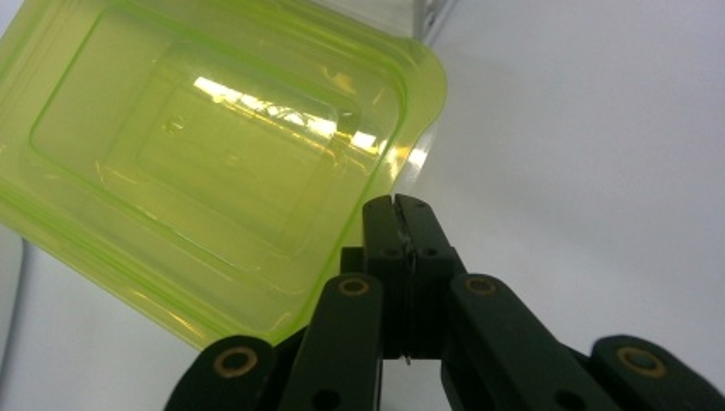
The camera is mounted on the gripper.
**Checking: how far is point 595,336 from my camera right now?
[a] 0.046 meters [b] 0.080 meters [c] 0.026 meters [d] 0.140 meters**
d

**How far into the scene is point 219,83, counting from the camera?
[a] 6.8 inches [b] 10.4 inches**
a

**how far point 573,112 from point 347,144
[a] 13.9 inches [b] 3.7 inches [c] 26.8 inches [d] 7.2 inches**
b

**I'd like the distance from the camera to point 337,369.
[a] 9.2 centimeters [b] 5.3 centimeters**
b

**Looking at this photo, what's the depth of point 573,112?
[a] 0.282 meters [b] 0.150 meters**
b

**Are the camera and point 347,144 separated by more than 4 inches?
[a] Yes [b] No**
a

